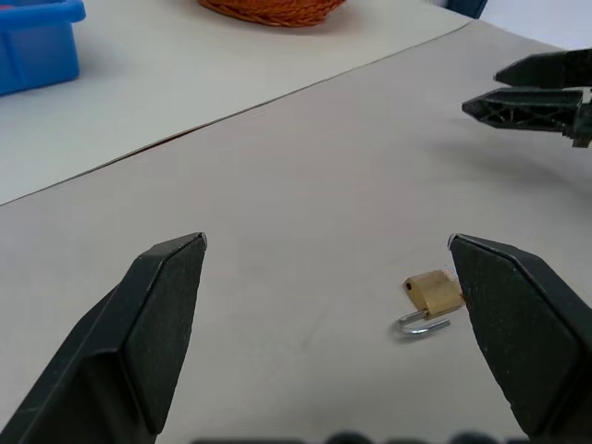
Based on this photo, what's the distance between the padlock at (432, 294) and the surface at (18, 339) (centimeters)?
19.5 cm.
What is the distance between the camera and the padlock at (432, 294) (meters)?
0.195 m.
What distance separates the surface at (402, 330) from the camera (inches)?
7.3 in.
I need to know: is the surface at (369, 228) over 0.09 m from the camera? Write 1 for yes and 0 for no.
1
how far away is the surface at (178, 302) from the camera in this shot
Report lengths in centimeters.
7.9 cm.
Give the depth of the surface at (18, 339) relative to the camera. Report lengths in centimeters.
15.2 cm.
